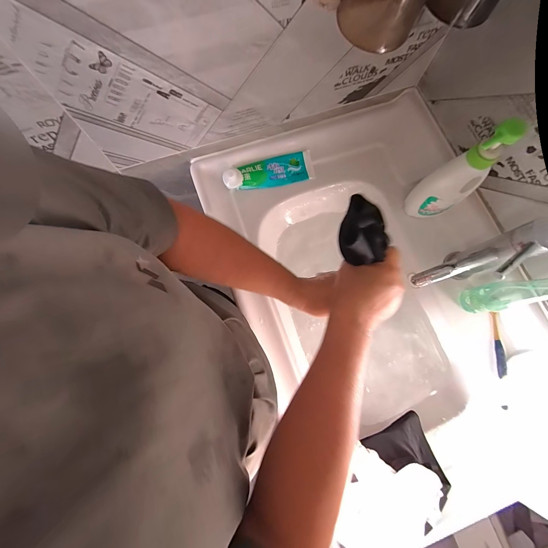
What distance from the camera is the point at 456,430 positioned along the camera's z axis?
451mm

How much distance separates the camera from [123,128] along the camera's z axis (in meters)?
0.402

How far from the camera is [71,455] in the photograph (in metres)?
0.131

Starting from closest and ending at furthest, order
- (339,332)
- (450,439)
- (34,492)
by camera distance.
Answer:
(34,492) < (339,332) < (450,439)

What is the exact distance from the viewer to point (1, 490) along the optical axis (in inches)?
4.39

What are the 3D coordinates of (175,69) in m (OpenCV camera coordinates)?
(-0.127, -0.263, 0.346)

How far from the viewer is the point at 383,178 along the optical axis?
1.797 feet

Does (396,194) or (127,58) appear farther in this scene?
(396,194)

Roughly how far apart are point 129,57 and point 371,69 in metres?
0.373

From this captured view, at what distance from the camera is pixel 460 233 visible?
51.0cm

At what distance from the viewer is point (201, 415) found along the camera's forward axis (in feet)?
0.613

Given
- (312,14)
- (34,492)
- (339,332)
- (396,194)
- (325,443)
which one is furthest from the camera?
(396,194)

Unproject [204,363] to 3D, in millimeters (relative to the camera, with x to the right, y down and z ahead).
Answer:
(-54, 70, 209)

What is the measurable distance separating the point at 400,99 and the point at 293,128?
0.227 m

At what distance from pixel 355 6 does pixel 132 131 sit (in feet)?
1.093

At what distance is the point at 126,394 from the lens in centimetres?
15.8

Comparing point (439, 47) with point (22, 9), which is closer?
point (22, 9)

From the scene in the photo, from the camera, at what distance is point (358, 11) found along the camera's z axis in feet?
0.926

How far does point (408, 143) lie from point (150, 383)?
23.66 inches

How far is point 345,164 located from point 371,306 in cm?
35.7

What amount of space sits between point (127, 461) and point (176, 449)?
2.8cm

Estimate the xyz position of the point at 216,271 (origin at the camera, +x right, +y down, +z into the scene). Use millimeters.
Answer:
(-70, -3, 329)

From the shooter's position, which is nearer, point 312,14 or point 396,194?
point 312,14
